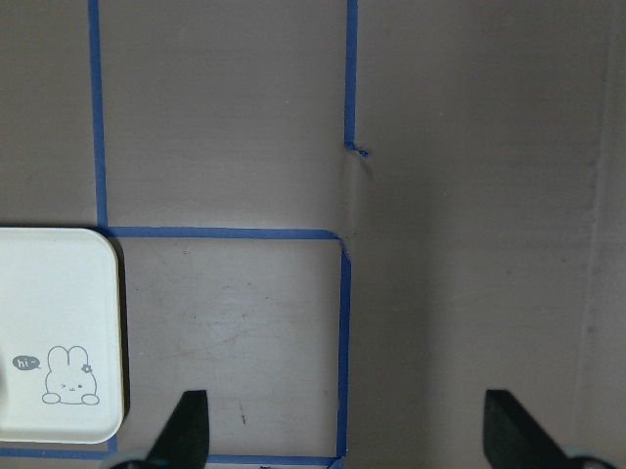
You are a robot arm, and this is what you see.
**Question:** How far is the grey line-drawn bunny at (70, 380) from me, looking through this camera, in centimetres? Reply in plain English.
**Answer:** Measured from the camera, the grey line-drawn bunny at (70, 380) is 46.8 centimetres away.

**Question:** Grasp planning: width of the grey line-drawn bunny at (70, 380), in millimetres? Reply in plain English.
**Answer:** To fit around the grey line-drawn bunny at (70, 380), the fingers should spread 48 millimetres.

